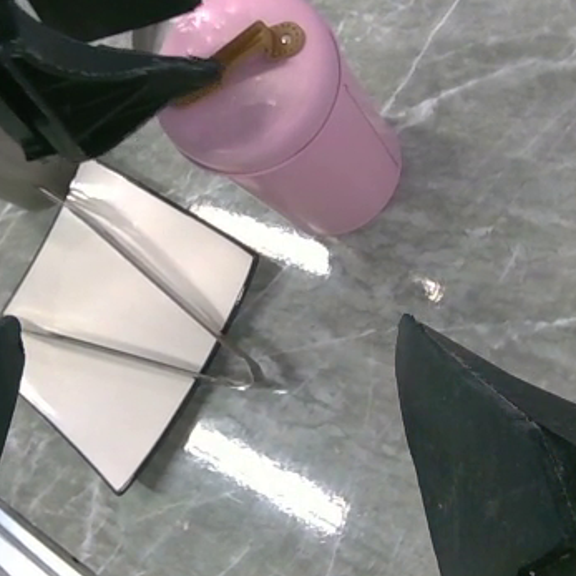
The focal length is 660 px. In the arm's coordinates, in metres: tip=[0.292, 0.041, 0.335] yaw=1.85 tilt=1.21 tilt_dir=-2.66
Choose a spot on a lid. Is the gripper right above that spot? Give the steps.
Lid: pixel (269, 107)
Spot straight below the gripper: (456, 404)
Gap right in the picture ≈ -0.056 m
Gap up in the picture ≈ 0.149 m
Picture right, in the arm's axes = (cos(yaw), sin(yaw)) = (cos(1.85), sin(1.85)) = (-0.276, 0.961)
Picture up, in the arm's axes = (-sin(yaw), cos(yaw)) = (-0.961, -0.276)
Move = gap right × picture right + gap up × picture up = -0.056 × (-0.276, 0.961) + 0.149 × (-0.961, -0.276) = (-0.128, -0.095) m
Goal = tip + move = (0.292, 0.041) + (-0.128, -0.095) = (0.164, -0.054) m
Distance to move = √((-0.128)² + (-0.095)²) = 0.159 m
Lined up (within 0.02 m)? 0.159 ≥ 0.02, so no
